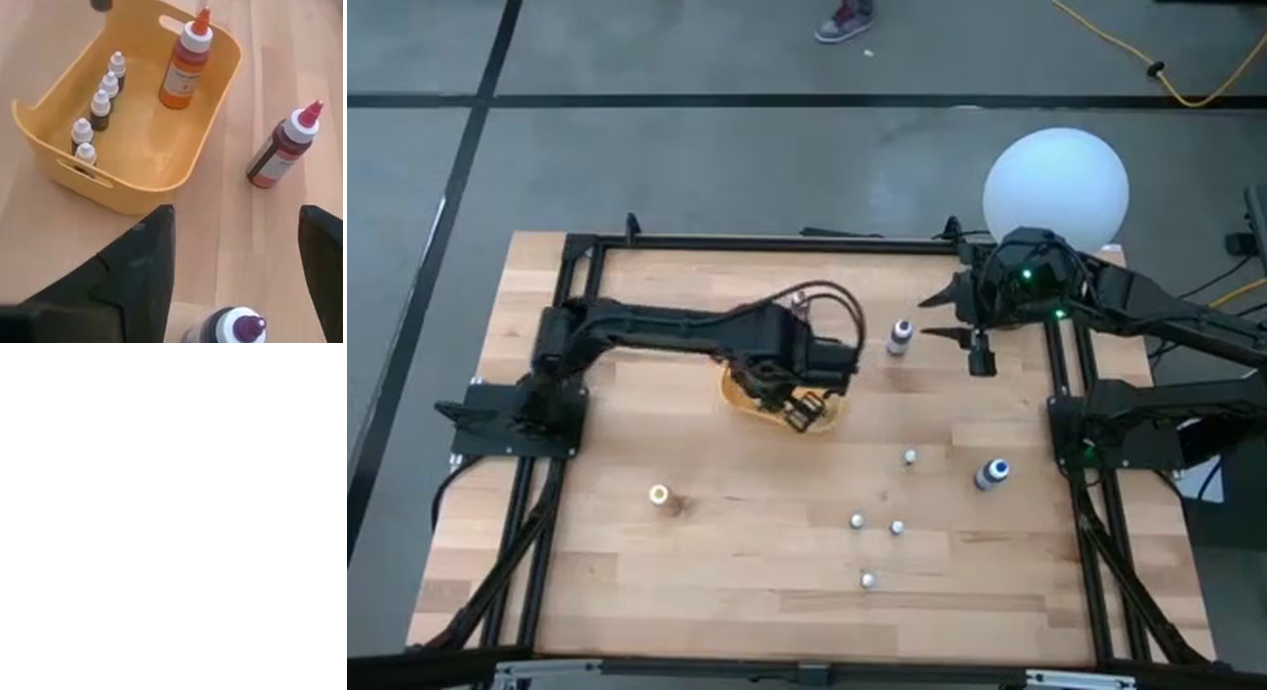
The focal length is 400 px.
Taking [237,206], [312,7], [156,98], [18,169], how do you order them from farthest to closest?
[312,7] → [156,98] → [237,206] → [18,169]

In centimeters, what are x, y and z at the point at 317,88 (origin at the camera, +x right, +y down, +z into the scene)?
(19.1, -10.8, 50.4)

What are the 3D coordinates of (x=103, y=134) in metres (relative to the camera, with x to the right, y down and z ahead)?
(-0.066, -0.036, 0.389)

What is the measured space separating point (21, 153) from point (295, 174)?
0.909 ft

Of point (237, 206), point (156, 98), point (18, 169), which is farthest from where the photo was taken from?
point (156, 98)

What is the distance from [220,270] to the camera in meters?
0.354

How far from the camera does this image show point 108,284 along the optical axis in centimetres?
6.6

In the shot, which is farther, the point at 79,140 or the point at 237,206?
the point at 237,206

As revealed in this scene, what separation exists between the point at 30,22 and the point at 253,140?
11.08 inches

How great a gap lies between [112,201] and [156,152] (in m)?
0.085

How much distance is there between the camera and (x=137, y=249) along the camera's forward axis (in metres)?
0.079

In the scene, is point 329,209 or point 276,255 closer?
point 276,255

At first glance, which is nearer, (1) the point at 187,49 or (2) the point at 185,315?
(2) the point at 185,315

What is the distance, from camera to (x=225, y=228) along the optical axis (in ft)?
1.230

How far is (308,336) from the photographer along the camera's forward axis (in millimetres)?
342

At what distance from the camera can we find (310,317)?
0.350 meters

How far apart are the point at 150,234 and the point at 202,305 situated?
269 mm

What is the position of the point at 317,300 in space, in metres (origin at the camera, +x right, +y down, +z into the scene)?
(0.034, 0.030, 0.091)

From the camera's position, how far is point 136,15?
40.3 centimetres

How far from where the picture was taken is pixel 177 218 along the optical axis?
0.369 m

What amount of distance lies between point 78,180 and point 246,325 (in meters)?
0.166

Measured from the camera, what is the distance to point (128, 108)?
16.23 inches

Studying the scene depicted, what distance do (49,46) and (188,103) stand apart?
0.539 feet
